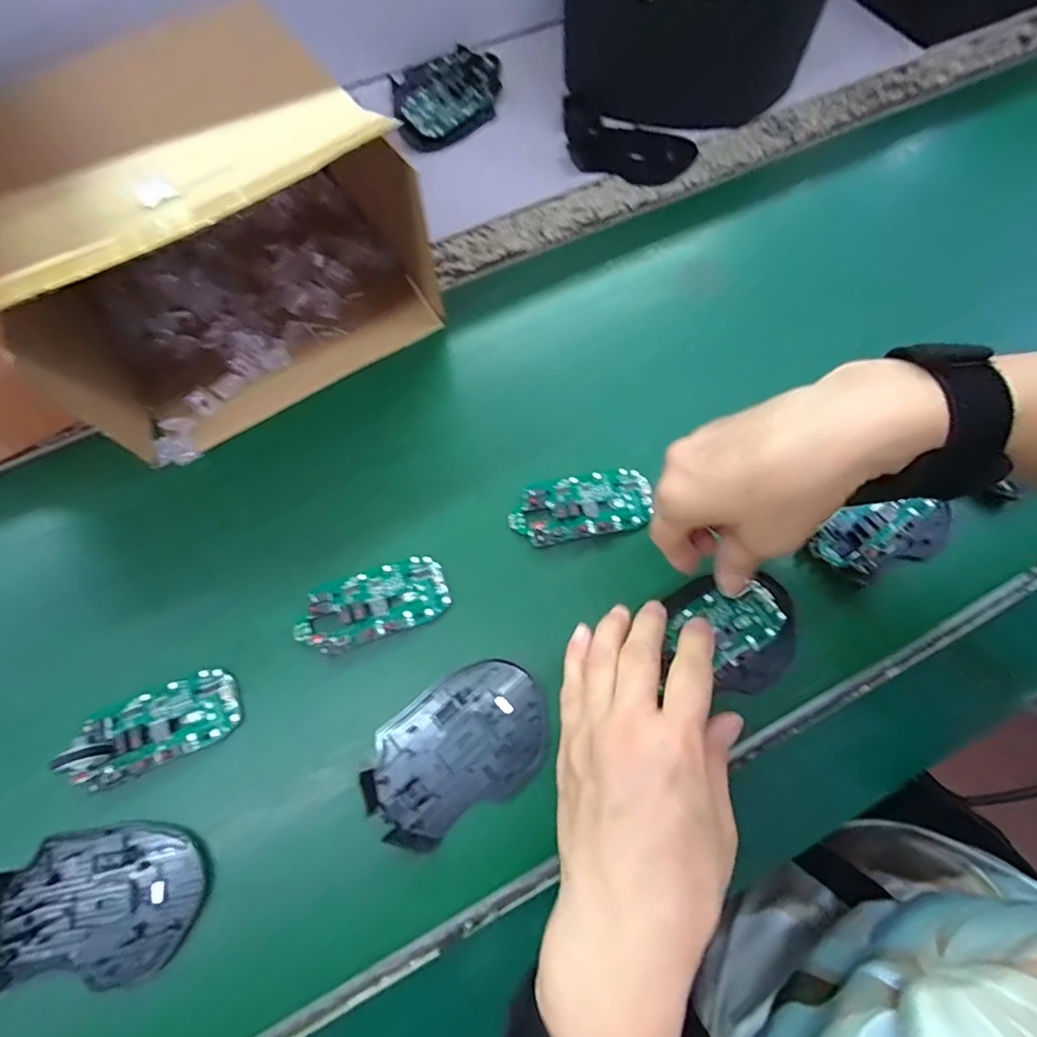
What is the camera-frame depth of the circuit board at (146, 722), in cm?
30.7
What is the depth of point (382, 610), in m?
0.330
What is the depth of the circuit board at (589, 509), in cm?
35.6
